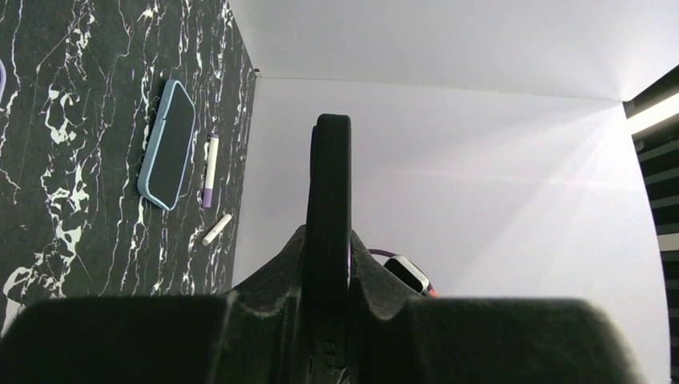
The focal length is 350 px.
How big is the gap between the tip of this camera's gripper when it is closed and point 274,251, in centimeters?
67.7

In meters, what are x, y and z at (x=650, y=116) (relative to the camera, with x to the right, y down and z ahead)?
(2.030, -0.506, 2.187)

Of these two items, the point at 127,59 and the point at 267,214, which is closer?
the point at 127,59

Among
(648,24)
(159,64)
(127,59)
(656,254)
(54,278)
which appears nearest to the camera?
(54,278)

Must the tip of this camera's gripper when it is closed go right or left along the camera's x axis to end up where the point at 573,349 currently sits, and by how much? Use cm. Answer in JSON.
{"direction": "right", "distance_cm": 2.4}

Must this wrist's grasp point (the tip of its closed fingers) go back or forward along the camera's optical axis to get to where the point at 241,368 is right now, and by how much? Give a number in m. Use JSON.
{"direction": "back", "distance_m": 0.107}

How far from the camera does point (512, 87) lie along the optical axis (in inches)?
33.66

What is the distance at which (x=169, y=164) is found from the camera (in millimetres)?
414

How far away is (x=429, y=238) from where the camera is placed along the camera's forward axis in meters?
0.81

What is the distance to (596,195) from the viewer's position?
32.08 inches

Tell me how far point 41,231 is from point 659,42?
1009 mm

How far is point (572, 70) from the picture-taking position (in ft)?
2.54

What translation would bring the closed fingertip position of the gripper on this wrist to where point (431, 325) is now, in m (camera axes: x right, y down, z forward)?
(0.012, -0.005, -0.117)

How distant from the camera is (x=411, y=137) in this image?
864 mm

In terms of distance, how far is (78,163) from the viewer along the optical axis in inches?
11.03

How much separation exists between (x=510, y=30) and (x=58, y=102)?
744 mm

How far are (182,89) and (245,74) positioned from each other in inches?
13.93

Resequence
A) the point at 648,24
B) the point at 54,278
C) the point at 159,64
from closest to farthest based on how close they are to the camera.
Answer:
the point at 54,278 → the point at 159,64 → the point at 648,24

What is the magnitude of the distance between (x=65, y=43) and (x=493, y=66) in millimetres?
796

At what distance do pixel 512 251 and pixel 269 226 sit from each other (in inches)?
22.30

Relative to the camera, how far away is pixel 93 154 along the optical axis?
0.30 metres

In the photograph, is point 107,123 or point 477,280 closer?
point 107,123

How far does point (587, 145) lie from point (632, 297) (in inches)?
14.30

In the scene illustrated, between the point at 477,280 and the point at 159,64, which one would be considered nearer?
the point at 159,64

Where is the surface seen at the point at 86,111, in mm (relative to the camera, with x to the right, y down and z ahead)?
(-206, -70, 285)

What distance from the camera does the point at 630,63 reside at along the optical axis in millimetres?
740

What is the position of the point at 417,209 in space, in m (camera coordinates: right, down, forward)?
(0.200, 0.033, 0.822)
